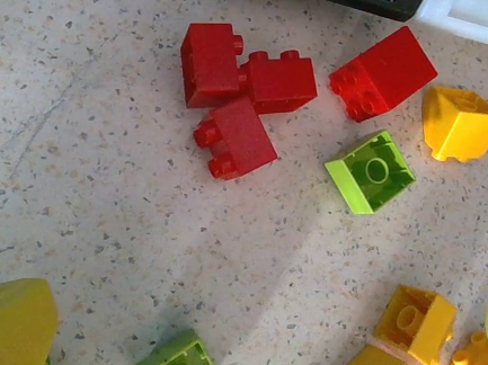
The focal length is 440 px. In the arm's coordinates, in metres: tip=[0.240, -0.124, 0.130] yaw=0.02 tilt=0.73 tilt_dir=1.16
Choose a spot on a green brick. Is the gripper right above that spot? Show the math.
Green brick: pixel (371, 171)
Going straight down, the gripper lands at: (181, 259)
Gap right in the picture ≈ 0.092 m
Gap up in the picture ≈ 0.043 m
Picture right, in the arm's axes = (cos(yaw), sin(yaw)) = (cos(0.02), sin(0.02)) = (1.000, 0.020)
Picture up, in the arm's axes = (-sin(yaw), cos(yaw)) = (-0.020, 1.000)
Move = gap right × picture right + gap up × picture up = 0.092 × (1.000, 0.020) + 0.043 × (-0.020, 1.000) = (0.091, 0.045) m
New position = tip + move = (0.240, -0.124) + (0.091, 0.045) = (0.331, -0.079) m
Distance to move = √(0.091² + 0.045²) = 0.102 m
Lined up (within 0.02 m)? 0.102 ≥ 0.02, so no
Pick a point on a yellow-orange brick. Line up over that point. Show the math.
Yellow-orange brick: pixel (461, 123)
Going straight down, the gripper lands at: (181, 259)
Gap right in the picture ≈ 0.142 m
Gap up in the picture ≈ 0.070 m
Picture right, in the arm's axes = (cos(yaw), sin(yaw)) = (cos(0.02), sin(0.02)) = (1.000, 0.020)
Picture up, in the arm's axes = (-sin(yaw), cos(yaw)) = (-0.020, 1.000)
Move = gap right × picture right + gap up × picture up = 0.142 × (1.000, 0.020) + 0.070 × (-0.020, 1.000) = (0.141, 0.073) m
New position = tip + move = (0.240, -0.124) + (0.141, 0.073) = (0.381, -0.051) m
Distance to move = √(0.141² + 0.073²) = 0.159 m
Lined up before the move (within 0.02 m)? 0.159 ≥ 0.02, so no
